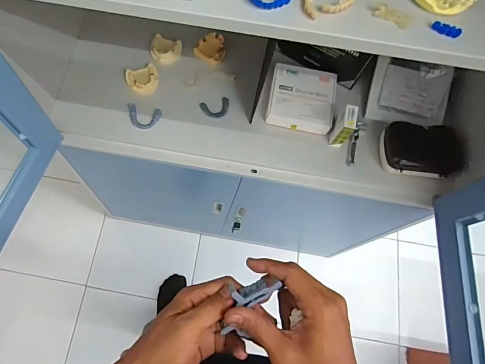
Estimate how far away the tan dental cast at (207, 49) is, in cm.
87.3
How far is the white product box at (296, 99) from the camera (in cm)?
82.7
